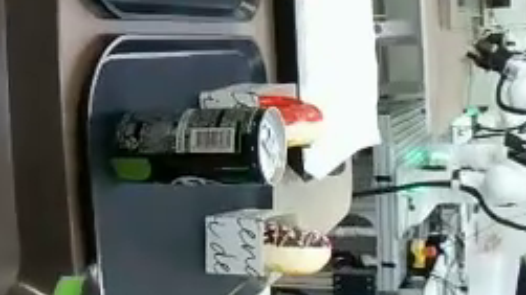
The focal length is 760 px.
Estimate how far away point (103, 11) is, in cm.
51.6
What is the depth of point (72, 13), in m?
0.480
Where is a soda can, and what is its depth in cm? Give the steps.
Position in the image: (235, 145)
Endpoints: (114, 145), (286, 145)
Apparent size = 286 − 114 = 172 px
Real size ≈ 11.8 cm
Depth = focal length × real size / apparent size = 760 × 11.8 / 172 = 52.1 cm
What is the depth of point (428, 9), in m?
2.542
